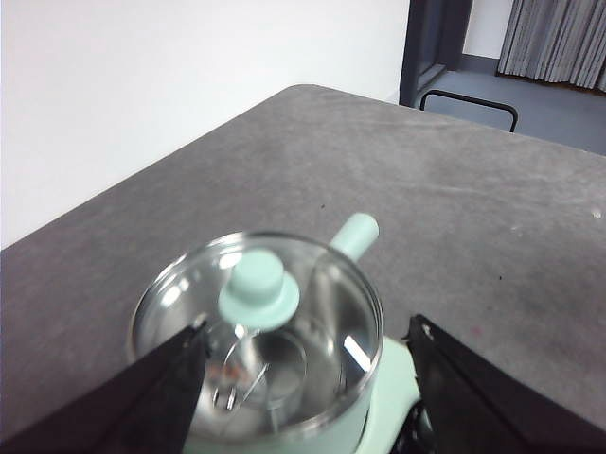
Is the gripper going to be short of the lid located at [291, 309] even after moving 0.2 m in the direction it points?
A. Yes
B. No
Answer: B.
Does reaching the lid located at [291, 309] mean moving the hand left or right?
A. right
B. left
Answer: B.
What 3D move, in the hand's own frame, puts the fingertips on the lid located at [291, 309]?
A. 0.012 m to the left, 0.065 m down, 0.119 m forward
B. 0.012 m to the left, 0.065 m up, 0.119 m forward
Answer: A.
